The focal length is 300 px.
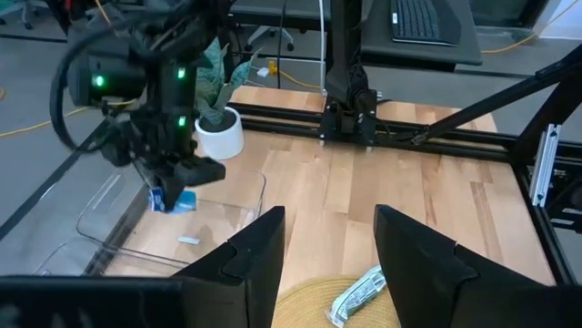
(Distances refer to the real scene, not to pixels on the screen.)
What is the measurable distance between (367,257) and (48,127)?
97.65 inches

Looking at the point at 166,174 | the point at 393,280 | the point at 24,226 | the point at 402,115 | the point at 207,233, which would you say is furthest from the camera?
the point at 24,226

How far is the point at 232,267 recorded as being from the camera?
0.062 m

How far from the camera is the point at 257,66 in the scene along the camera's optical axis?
252.8cm

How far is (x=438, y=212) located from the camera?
550 mm

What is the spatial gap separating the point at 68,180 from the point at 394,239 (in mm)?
2131

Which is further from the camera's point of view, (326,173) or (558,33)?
(558,33)

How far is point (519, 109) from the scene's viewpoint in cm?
204.6

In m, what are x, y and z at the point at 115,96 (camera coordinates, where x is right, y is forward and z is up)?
(-0.196, 0.320, 0.078)

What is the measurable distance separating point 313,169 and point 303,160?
31 millimetres

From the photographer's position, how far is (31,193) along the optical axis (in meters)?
1.665

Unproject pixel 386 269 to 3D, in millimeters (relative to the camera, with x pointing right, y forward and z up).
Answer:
(29, 93, -32)

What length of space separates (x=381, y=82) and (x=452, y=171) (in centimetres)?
197.4

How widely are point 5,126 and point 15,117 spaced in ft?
0.311

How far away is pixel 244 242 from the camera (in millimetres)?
74

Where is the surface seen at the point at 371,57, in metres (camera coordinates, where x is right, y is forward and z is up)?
(0.231, 0.870, 0.323)

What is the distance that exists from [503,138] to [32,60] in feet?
12.121

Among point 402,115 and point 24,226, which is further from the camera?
point 24,226

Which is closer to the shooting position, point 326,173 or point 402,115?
point 326,173

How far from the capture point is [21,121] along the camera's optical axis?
2.113 metres

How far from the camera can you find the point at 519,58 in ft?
8.665

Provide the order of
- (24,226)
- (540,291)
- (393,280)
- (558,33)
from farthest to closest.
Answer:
1. (558,33)
2. (24,226)
3. (393,280)
4. (540,291)

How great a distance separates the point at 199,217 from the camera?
0.551 metres
